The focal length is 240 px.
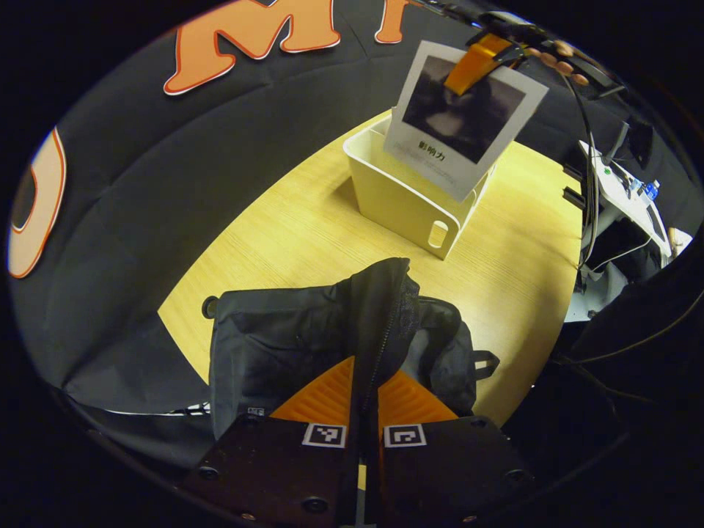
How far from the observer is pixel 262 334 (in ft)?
1.060

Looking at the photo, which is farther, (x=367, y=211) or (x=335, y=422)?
(x=367, y=211)

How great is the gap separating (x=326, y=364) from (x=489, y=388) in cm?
30.5

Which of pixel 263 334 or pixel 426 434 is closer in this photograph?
pixel 426 434

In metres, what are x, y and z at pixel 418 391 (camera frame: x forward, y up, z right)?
(0.096, -0.071, 0.032)

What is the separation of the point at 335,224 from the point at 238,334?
32.2 cm

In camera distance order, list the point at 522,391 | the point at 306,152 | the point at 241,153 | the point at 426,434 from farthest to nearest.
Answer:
the point at 306,152 → the point at 241,153 → the point at 522,391 → the point at 426,434

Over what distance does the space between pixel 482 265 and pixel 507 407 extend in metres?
0.337

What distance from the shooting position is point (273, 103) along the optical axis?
358 millimetres

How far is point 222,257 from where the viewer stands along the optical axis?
0.506 meters

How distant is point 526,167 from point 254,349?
0.876 meters

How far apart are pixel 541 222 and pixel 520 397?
474 mm

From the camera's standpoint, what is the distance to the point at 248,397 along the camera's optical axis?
0.262 m

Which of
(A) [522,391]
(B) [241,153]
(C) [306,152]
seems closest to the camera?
(A) [522,391]

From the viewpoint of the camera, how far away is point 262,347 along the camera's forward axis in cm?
31.3

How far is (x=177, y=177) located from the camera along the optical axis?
316 millimetres

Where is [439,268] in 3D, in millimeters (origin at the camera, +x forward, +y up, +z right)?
(433, -10, 170)

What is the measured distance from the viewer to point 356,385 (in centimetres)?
10.3

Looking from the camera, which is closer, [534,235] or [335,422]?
[335,422]

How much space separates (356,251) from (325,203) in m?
0.164

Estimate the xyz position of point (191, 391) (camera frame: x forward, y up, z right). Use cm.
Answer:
(54.6, -48.8, -55.5)

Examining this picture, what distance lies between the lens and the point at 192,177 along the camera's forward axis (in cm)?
34.8

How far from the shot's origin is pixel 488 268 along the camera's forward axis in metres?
0.420
